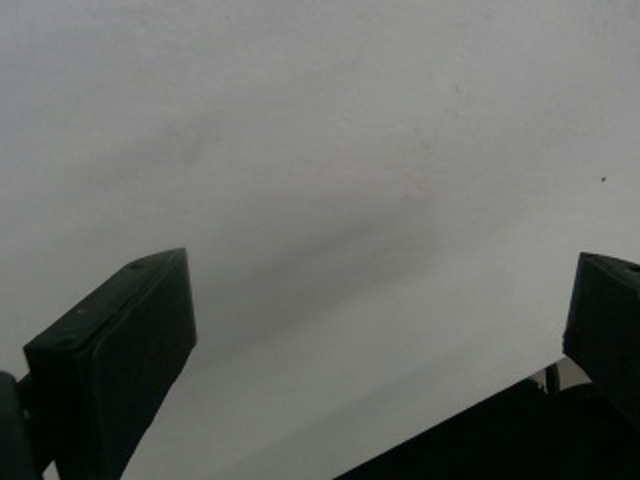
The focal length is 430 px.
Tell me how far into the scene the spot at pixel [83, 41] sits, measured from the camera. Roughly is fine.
About 12 centimetres
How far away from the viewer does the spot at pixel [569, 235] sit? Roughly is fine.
About 15 centimetres
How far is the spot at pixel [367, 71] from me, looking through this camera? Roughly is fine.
About 13 centimetres
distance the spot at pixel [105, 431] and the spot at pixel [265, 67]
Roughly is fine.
About 10 centimetres
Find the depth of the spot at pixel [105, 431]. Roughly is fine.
About 6 centimetres
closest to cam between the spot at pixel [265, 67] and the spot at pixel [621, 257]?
The spot at pixel [265, 67]
